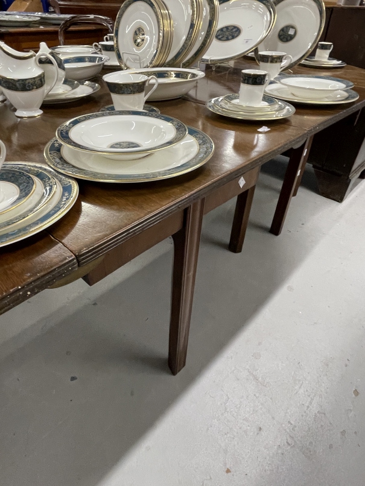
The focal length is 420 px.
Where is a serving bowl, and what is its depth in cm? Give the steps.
Pixel: (121, 134)
Edge pixels: (56, 135), (186, 132)
Size in the image = √((186 − 56)² + (135 − 132)²) = 130 px
True size ≈ 20.9 cm
Distance = focal length × true size / size in the image = 420 × 20.9 / 130 = 67.5 cm
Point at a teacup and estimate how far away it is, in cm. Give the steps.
Pixel: (130, 89)
Edge pixels: (108, 87), (153, 91)
Size in the image = √((153 − 108)² + (91 − 87)²) = 45 px
True size ≈ 8.5 cm
Distance = focal length × true size / size in the image = 420 × 8.5 / 45 = 79.3 cm
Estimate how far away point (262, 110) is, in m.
0.904
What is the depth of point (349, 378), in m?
1.040
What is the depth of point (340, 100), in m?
1.019
